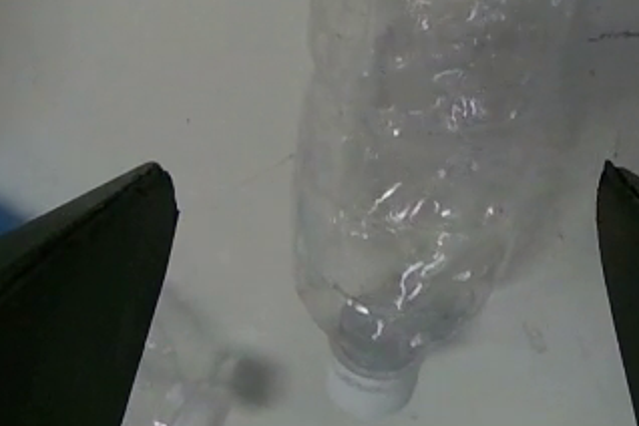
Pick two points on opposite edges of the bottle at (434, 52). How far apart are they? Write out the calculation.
Physical size ≈ 7.8 cm
Endpoints: (310, 23), (556, 82)
Size in the image = √((556 − 310)² + (82 − 23)²) = 253 px
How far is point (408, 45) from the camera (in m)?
0.240
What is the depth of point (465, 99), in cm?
24.2
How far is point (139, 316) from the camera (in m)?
0.132
